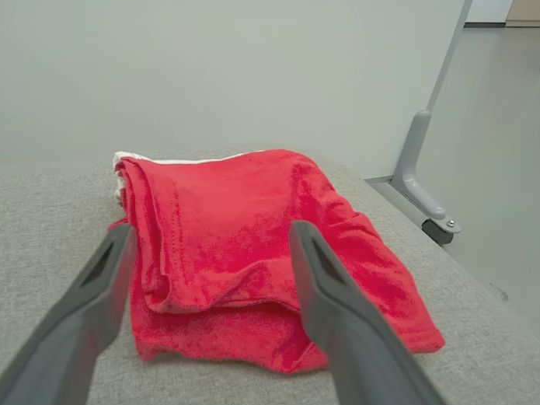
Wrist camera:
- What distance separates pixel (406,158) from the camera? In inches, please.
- 35.3 inches.
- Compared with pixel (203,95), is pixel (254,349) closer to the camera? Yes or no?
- Yes.
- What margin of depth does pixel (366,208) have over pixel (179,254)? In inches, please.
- 5.6 inches.
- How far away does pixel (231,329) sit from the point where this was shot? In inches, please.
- 7.2 inches.
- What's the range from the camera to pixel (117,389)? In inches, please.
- 6.4 inches.
